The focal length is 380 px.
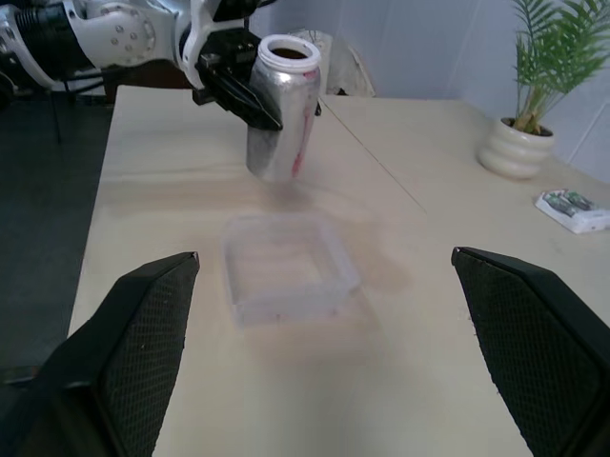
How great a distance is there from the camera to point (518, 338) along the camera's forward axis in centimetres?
7.5

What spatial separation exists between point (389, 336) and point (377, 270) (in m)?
0.079

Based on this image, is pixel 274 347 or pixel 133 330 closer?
pixel 133 330

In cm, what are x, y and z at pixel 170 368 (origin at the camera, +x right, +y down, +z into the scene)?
(-2.8, 3.1, 8.0)

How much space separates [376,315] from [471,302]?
0.796ft

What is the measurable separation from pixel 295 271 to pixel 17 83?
29.3cm

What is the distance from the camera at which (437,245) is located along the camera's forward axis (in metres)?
0.425

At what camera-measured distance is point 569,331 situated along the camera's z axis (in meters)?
0.062

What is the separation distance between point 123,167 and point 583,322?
1.599ft

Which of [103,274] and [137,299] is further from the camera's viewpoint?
[103,274]

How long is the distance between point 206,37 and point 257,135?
0.091 metres

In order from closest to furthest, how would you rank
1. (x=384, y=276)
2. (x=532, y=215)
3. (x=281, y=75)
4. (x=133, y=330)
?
(x=133, y=330), (x=281, y=75), (x=384, y=276), (x=532, y=215)

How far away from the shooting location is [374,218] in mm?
452

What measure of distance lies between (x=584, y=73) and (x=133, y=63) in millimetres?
584

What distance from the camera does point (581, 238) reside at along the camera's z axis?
19.14 inches

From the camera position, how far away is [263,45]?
0.943 ft

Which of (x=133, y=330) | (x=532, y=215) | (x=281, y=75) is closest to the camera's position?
(x=133, y=330)

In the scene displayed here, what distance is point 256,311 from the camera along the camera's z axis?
0.963 ft

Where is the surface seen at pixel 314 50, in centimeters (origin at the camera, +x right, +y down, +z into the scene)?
(1.1, -13.9, 29.7)

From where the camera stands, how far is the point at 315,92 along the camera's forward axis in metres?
0.302

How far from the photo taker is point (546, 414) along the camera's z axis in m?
0.066

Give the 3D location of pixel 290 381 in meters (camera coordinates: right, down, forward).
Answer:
(-0.007, 0.110, 0.265)

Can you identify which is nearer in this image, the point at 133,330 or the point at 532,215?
the point at 133,330
